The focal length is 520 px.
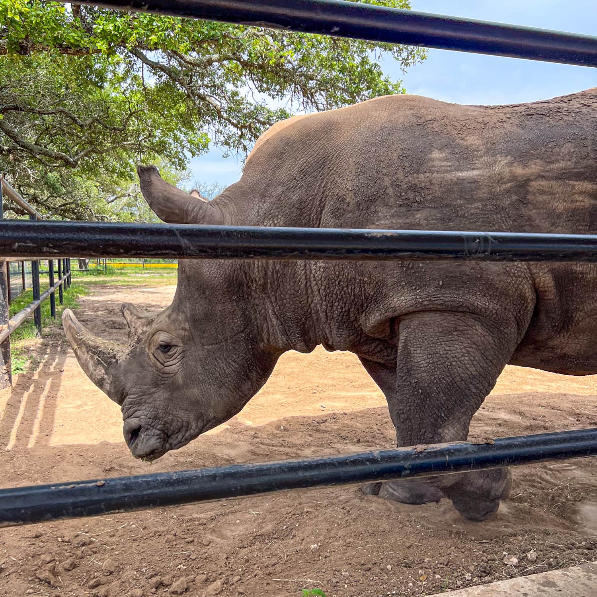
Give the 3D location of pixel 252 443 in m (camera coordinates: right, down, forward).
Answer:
(-0.39, 1.25, 4.54)

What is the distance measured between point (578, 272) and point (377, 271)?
39.2 inches

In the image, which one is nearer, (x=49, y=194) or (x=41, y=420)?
(x=41, y=420)

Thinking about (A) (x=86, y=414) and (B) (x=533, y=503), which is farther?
(A) (x=86, y=414)

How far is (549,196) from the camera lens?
258cm

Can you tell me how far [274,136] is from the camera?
11.4 feet

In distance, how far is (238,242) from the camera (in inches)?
42.3

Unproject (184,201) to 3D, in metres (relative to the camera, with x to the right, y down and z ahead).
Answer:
(-0.68, -0.57, 3.12)

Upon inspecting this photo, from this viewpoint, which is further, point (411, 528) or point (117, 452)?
point (117, 452)

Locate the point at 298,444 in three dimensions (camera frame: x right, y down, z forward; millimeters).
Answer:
(-2, 1254, 4508)

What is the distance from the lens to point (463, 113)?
9.59ft

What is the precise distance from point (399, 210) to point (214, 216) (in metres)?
1.14

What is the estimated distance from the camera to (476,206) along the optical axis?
2.62 metres

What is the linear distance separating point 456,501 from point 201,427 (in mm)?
1617

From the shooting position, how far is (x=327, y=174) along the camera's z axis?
307cm

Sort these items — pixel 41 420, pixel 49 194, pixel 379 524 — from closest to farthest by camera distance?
1. pixel 379 524
2. pixel 41 420
3. pixel 49 194

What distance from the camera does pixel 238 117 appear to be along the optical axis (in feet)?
38.1

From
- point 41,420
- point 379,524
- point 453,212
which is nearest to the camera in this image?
point 453,212

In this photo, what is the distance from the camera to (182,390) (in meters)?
3.31

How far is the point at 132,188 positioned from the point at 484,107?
44052 millimetres

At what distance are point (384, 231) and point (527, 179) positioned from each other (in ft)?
5.86

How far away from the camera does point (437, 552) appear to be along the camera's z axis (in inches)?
108

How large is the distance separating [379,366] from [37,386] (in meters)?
4.33
